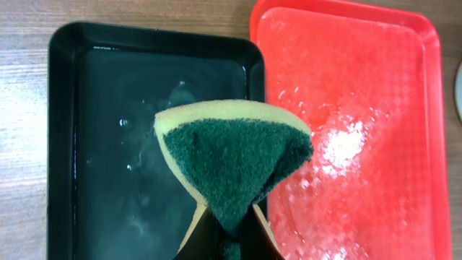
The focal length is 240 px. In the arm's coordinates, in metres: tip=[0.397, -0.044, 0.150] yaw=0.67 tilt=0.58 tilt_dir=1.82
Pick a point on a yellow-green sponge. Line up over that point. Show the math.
Yellow-green sponge: pixel (234, 155)
Going straight down, the gripper lands at: (229, 213)
Gap right in the image ≈ -0.003 m
Gap up in the image ≈ 0.024 m
Image right, in the arm's axes = (cos(yaw), sin(yaw)) = (cos(0.67), sin(0.67)) = (0.784, 0.621)
Image up, in the arm's axes = (-sin(yaw), cos(yaw)) = (-0.621, 0.784)
Move = gap right * image right + gap up * image up = -0.003 * (0.784, 0.621) + 0.024 * (-0.621, 0.784) = (-0.017, 0.017) m
Target = tip + move = (0.397, -0.044) + (-0.017, 0.017) = (0.380, -0.027) m
Distance to move = sqrt((-0.017)^2 + 0.017^2) = 0.024 m
Lined up already (within 0.02 m)? 0.024 >= 0.02, so no
